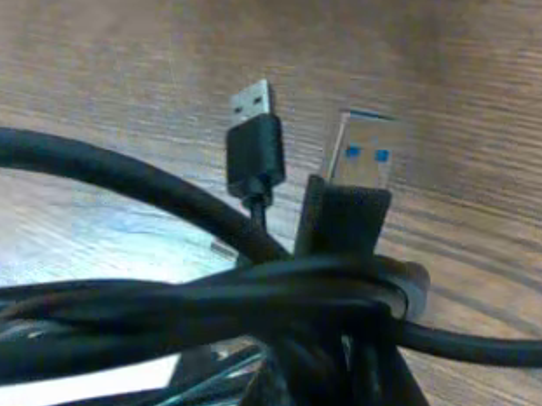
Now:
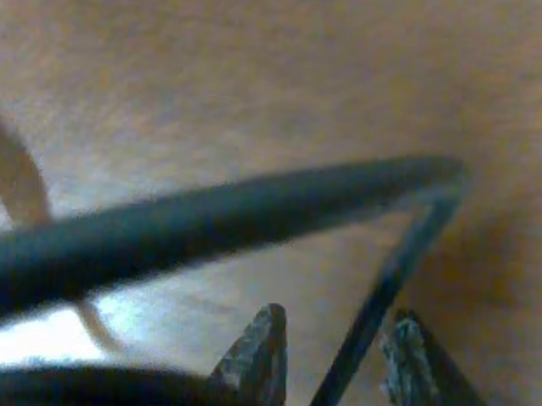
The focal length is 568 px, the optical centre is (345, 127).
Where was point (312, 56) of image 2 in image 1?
out of view
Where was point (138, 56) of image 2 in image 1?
[502, 1]
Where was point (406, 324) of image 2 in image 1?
on the gripper
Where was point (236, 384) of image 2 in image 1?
on the gripper
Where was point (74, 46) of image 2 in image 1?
out of view
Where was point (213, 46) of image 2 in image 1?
out of view
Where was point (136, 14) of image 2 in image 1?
out of view
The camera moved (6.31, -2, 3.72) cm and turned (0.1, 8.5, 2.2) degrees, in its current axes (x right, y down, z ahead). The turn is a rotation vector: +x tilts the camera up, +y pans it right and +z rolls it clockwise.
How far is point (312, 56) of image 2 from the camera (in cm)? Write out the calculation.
Match in image 1: out of view, so can't triangulate
Depth by eye ≈ 11.0 cm
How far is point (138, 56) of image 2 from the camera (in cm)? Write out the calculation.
Match in image 1: (502, 1)
Lens distortion: small
Without the rotation = (502, 1) rotated by (-0.1, -8.5, -2.2) degrees = (409, 1)
Parallax in x = 409 − 138 = 271 px
Pixels from centre = 409 − 345 = 64 px
Depth = (focal length × move right − pixels from centre × move ahead) / parallax = (568 × 6.31 − 64 × 3.72) / 271 = (3584.08 − 238.08) / 271 = 3346 / 271 = 12.3 cm
